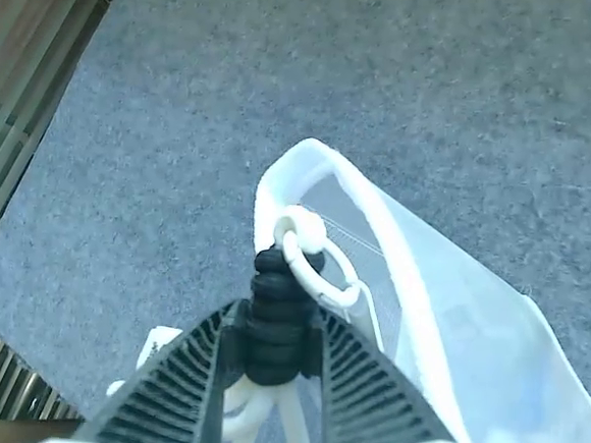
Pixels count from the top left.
Which one is deeper in the image, the spot at column 2, row 179 or the spot at column 28, row 275?
1: the spot at column 28, row 275
2: the spot at column 2, row 179
=> 2
Which one is deeper in the image, the spot at column 22, row 78 or the spot at column 404, row 154?
1: the spot at column 22, row 78
2: the spot at column 404, row 154
=> 1
Which one is deeper in the image, the spot at column 417, row 428 or the spot at column 269, row 370?
1: the spot at column 417, row 428
2: the spot at column 269, row 370
=> 2
For this image, is the spot at column 239, row 245 less than 75 cm away from the camera?
1: Yes
2: No
=> 1
How far is it from the spot at column 22, row 78 over to the spot at column 417, row 428?
1: 186 cm
2: 93 cm
3: 131 cm
4: 65 cm
=> 4
